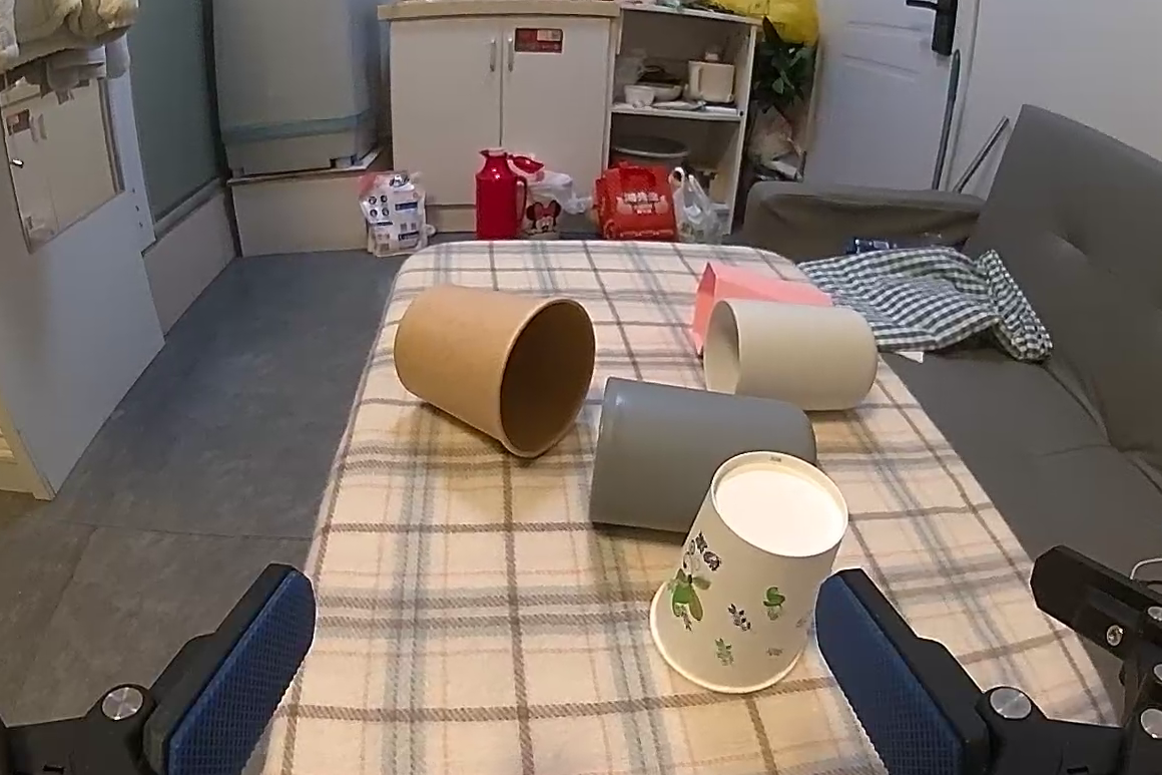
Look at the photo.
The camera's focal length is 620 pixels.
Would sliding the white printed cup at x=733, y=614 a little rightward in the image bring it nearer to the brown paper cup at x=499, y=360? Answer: no
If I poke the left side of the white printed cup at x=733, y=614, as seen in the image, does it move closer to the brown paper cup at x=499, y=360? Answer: no
